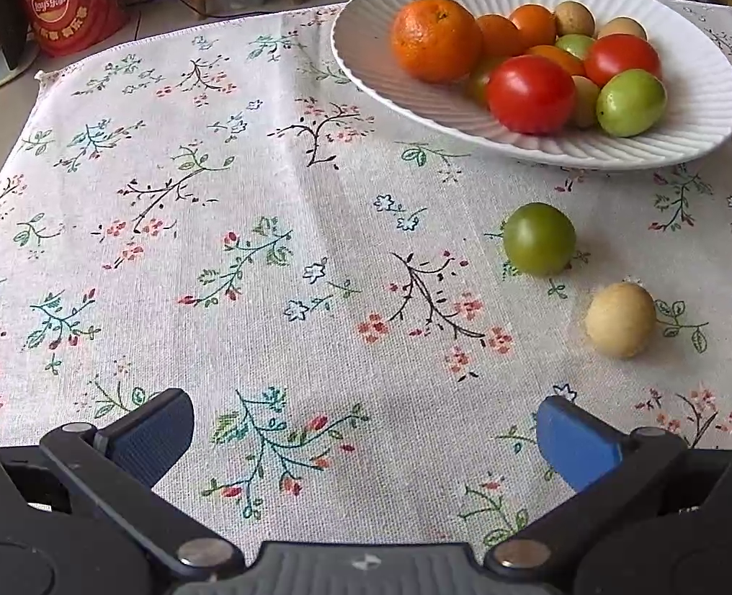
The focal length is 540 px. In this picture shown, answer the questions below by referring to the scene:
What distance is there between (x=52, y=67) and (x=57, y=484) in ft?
4.118

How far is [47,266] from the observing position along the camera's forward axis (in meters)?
0.215

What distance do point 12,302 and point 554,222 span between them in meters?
0.229

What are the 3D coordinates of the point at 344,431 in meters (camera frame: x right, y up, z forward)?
(-0.007, -0.042, 0.166)

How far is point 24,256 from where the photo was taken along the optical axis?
0.220 metres

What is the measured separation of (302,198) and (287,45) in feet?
0.445

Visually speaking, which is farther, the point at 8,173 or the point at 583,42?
the point at 8,173

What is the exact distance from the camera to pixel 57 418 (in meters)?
0.171

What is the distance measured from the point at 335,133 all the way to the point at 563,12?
0.147 meters

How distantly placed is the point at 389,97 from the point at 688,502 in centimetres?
17.2

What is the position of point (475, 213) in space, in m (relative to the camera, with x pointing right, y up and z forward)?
(0.045, 0.034, 0.216)

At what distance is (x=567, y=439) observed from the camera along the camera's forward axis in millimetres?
120

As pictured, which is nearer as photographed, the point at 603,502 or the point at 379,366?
the point at 603,502

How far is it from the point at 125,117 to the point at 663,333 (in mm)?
295

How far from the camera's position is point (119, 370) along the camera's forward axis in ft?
0.597

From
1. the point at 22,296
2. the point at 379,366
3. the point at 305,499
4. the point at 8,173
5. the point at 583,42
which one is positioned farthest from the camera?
the point at 8,173

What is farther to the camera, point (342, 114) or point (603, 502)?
point (342, 114)

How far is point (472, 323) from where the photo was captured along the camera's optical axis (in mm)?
187

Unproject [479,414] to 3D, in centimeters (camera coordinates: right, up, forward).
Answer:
(3.6, -3.7, 16.6)

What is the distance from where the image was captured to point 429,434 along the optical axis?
164 mm

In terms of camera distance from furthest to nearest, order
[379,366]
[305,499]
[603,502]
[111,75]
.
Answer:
[111,75], [379,366], [305,499], [603,502]

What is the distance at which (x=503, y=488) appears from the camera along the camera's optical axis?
152 mm

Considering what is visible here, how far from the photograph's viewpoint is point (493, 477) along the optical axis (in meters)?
0.154
